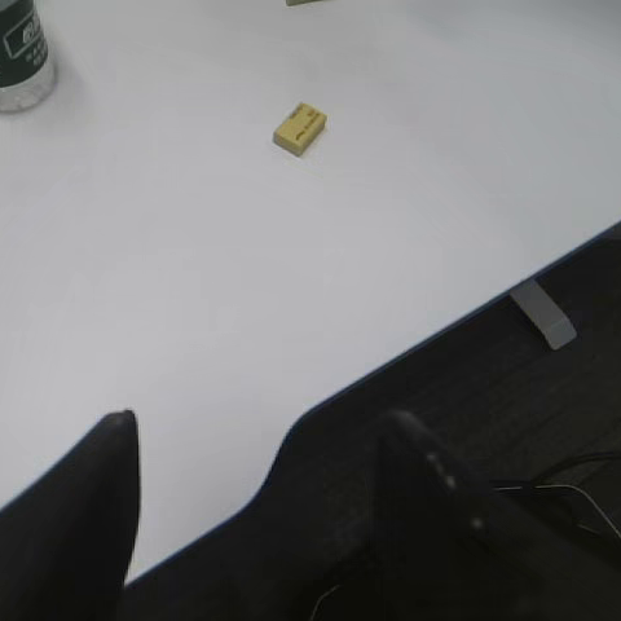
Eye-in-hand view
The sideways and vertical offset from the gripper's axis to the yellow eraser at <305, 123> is 3.7 centimetres right and 2.8 centimetres up.
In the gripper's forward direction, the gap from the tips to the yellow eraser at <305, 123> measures 31.3 centimetres.
